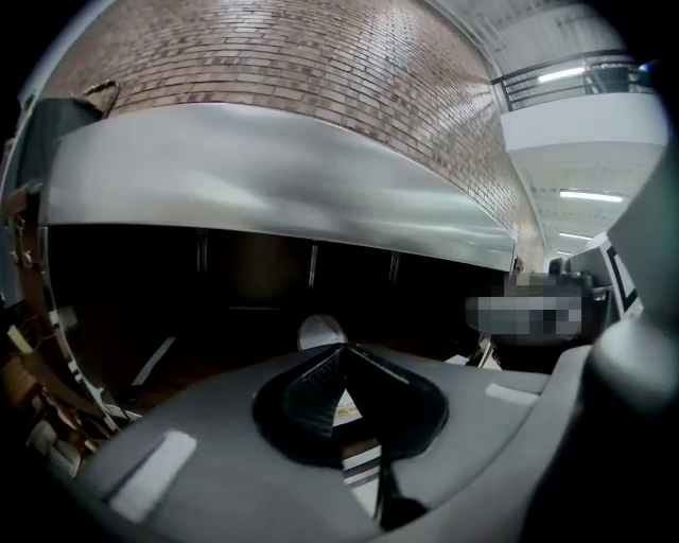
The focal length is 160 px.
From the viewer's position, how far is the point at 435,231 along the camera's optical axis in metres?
0.137

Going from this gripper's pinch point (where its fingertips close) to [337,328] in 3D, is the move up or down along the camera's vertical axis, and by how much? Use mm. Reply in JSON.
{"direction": "down", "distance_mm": 86}

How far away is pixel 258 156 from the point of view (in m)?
0.074

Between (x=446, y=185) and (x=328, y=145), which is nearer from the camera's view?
(x=328, y=145)

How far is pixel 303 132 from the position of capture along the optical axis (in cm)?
7.8

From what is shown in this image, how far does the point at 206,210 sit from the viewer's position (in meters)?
0.072

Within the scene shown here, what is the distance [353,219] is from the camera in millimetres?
105

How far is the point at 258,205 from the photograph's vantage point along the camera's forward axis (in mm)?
82

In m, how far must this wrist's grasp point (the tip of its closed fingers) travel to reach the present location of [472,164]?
1.552

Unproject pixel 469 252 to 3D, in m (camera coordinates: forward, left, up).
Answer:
(0.172, -0.165, 0.020)

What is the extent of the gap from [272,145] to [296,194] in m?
0.033

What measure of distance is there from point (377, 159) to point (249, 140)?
3.26 inches

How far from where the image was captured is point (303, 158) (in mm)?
83

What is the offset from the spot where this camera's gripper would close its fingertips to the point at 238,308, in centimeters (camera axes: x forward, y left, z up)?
(35.0, 33.8, -7.5)

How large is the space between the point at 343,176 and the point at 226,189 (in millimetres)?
70

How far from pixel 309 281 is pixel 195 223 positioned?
0.476 metres

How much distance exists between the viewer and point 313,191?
0.091 meters

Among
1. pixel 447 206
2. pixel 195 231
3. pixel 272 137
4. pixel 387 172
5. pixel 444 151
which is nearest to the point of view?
pixel 272 137

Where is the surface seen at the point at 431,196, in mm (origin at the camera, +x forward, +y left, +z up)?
(124, -81, 64)

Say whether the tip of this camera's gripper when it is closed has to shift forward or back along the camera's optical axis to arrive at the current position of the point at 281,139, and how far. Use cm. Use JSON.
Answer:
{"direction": "back", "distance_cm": 3.5}

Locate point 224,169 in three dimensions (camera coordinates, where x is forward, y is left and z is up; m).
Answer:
(0.069, 0.065, 0.056)

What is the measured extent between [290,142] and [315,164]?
0.81 inches

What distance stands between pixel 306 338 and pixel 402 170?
1.097 ft

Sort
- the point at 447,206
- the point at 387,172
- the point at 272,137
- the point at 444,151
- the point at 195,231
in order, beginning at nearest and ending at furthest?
the point at 272,137 < the point at 387,172 < the point at 447,206 < the point at 195,231 < the point at 444,151

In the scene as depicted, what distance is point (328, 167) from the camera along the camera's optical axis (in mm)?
90

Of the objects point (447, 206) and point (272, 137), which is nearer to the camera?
point (272, 137)

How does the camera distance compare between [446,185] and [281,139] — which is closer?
[281,139]
